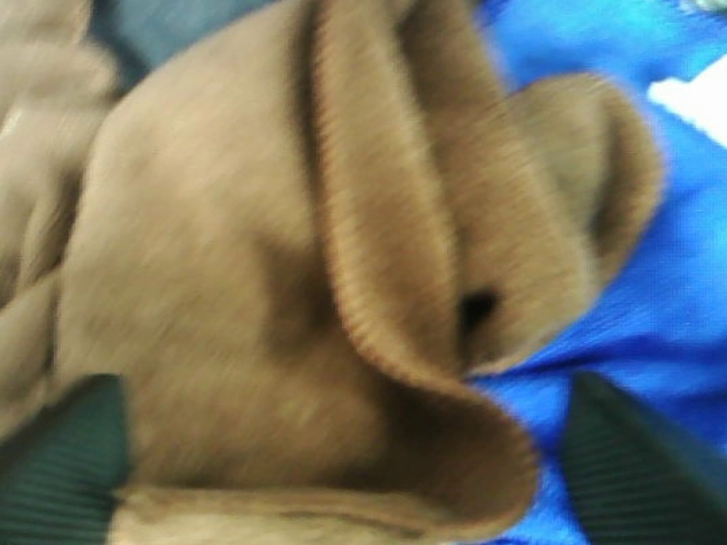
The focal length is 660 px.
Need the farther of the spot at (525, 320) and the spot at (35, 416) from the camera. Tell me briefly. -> The spot at (525, 320).
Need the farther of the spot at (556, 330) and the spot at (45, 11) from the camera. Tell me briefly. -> The spot at (45, 11).
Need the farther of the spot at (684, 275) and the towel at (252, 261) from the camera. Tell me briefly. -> The spot at (684, 275).
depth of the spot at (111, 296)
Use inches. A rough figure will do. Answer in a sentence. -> The camera is 5 in from the spot at (111, 296).
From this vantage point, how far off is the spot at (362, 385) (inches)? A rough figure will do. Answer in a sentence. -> The camera is 5 in from the spot at (362, 385).
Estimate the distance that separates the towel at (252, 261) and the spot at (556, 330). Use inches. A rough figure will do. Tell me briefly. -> Straight line: 2 in.
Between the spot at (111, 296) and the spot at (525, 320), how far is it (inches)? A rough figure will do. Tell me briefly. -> Roughly 3 in.
